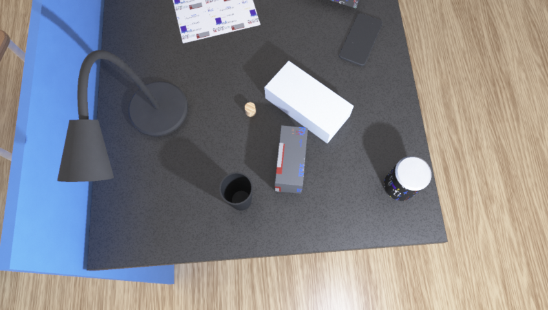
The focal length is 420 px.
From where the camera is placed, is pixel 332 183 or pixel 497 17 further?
pixel 497 17

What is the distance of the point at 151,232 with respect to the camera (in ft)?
3.063

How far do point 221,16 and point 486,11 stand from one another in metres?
1.594

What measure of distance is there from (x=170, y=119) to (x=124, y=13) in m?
0.356

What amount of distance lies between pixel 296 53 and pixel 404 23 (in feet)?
4.037

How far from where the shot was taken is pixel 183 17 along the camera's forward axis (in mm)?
1115

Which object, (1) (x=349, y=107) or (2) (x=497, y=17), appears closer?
(1) (x=349, y=107)

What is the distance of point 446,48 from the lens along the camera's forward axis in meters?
2.029

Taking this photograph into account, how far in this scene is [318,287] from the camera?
168.5cm

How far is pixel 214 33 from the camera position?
1097 millimetres

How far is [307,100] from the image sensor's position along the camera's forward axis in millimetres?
965

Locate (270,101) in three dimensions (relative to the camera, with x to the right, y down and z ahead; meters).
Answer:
(-0.009, -0.132, 1.030)

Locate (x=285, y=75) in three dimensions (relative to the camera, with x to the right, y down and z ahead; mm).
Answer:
(27, -188, 987)

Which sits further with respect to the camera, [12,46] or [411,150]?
[12,46]

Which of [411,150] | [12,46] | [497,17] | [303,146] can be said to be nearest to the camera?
[303,146]

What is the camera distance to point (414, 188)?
845 mm

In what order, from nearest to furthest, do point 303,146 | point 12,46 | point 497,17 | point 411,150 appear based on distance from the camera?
point 303,146 < point 411,150 < point 12,46 < point 497,17

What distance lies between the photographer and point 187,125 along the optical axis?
101.5cm

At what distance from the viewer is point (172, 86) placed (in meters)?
1.029

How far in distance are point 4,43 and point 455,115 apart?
6.195ft

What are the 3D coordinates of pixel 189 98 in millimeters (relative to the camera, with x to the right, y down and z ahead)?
(-211, -141, 1038)

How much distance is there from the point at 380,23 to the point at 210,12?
45.4 centimetres

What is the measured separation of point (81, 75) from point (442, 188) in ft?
5.201
